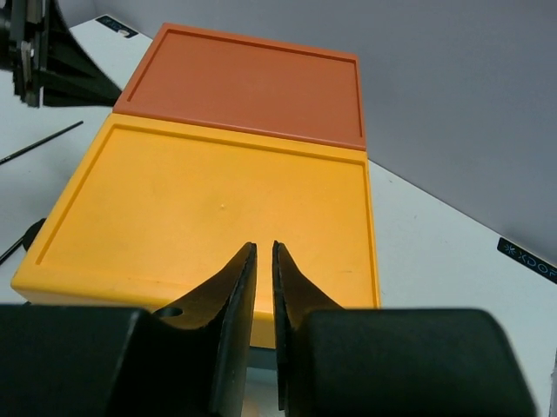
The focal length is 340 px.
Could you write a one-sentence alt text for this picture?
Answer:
A yellow panel and a reddish-orange panel sit side by side on a white surface, with black robot grippers nearby.
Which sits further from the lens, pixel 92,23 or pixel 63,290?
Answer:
Pixel 92,23
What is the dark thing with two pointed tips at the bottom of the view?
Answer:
A robot gripper's jaws
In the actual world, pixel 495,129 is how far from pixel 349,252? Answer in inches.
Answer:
~15.2 in
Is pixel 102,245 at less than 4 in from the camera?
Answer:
No
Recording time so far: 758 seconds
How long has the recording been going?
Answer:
The recording has been going for 758 seconds.
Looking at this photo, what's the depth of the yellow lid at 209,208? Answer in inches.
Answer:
~9.9 in
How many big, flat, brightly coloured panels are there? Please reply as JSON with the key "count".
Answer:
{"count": 2}
